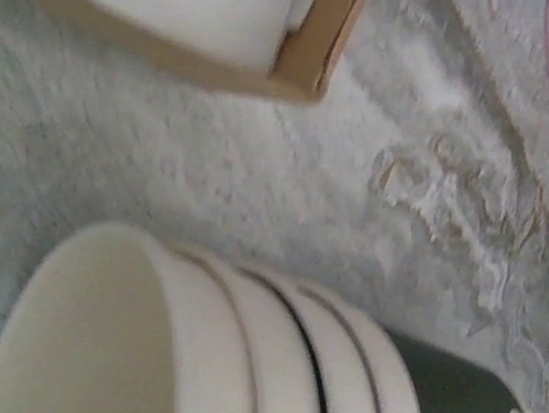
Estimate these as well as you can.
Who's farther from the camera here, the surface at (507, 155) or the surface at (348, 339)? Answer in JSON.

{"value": "surface at (507, 155)"}

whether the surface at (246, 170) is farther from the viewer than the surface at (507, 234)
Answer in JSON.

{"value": false}

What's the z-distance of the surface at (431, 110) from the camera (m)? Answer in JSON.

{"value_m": 0.212}

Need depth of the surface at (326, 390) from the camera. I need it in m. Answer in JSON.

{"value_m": 0.117}

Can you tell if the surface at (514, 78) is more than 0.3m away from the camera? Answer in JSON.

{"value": false}

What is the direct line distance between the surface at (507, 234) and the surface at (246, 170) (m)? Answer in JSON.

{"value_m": 0.130}

